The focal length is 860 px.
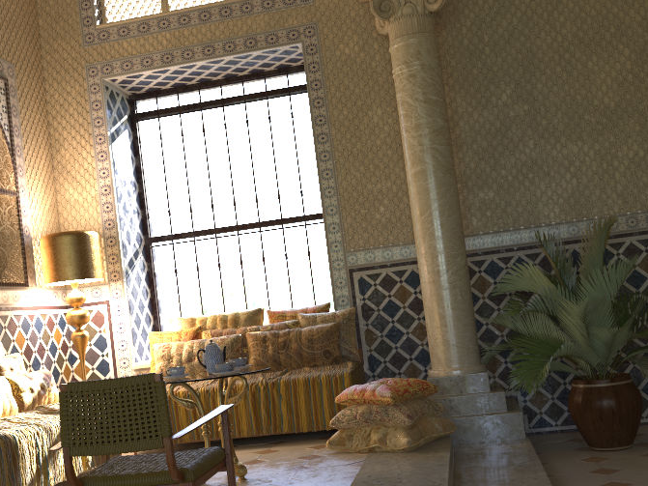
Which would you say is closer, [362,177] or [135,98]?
[362,177]

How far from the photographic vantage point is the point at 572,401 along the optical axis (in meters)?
9.17

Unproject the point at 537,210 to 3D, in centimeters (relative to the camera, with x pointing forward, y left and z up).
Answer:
(1070, -263, 40)

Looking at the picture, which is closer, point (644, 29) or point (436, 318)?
point (436, 318)

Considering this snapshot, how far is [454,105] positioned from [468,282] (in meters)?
2.37

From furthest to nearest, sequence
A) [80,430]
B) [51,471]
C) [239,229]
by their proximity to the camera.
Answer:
[239,229], [51,471], [80,430]

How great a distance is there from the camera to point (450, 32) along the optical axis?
11006 millimetres

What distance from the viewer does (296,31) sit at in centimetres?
1131

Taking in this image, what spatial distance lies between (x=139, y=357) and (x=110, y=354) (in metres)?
0.41

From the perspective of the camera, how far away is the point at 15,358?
29.9 feet

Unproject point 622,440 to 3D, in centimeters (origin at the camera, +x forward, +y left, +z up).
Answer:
(896, -309, -204)

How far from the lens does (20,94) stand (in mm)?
11102

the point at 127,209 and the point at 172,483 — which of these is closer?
the point at 172,483

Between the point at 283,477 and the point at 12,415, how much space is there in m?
2.80

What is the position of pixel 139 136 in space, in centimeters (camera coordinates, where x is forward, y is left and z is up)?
(1263, 274, 158)

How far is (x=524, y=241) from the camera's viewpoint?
35.1 ft

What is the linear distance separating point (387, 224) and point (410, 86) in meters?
1.83

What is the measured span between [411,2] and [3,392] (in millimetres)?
6292

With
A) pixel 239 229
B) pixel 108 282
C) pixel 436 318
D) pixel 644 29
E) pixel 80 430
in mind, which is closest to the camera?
pixel 80 430

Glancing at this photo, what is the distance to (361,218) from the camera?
11024 mm

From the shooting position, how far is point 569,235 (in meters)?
10.6

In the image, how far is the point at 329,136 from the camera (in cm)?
1116

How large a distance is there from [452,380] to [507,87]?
376 cm
